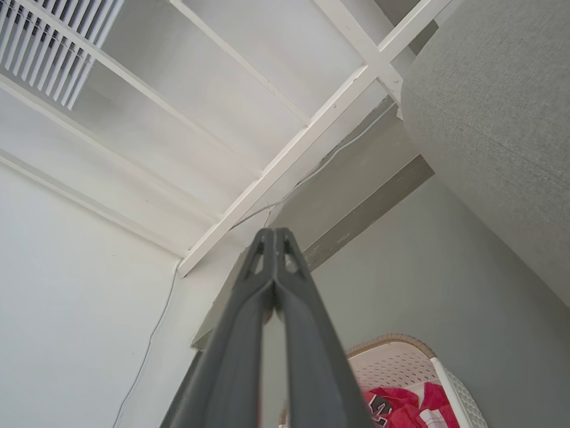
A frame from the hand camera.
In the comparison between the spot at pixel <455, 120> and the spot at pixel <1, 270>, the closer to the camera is the spot at pixel <455, 120>.
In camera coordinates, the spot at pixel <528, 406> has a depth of 14.6 inches.
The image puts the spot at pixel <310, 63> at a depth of 35.5 inches.
